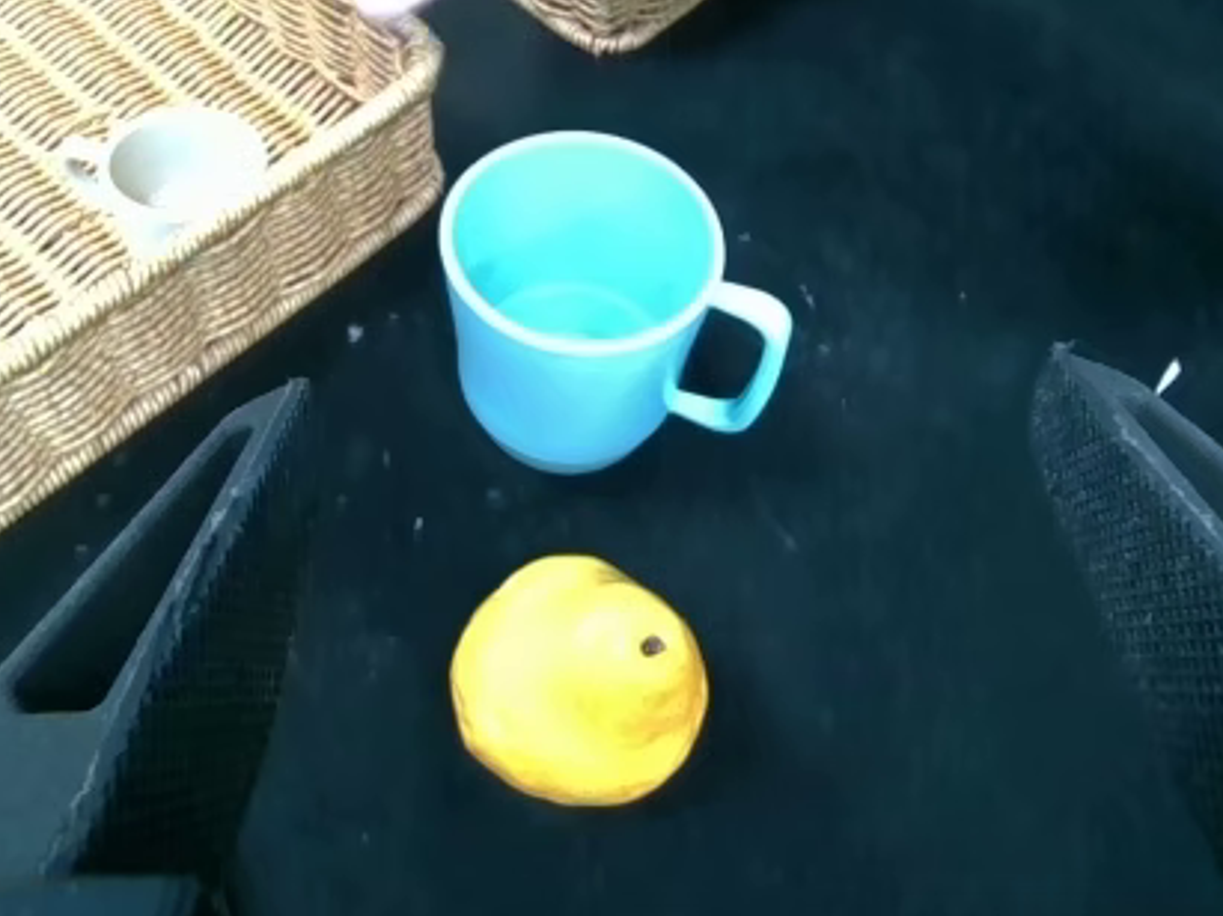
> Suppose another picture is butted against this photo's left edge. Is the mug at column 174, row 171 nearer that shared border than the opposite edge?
yes
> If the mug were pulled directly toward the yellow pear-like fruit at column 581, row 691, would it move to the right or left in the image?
right
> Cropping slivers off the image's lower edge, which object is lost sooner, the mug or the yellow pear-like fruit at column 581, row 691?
the yellow pear-like fruit
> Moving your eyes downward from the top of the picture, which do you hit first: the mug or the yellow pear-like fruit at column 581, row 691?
the mug
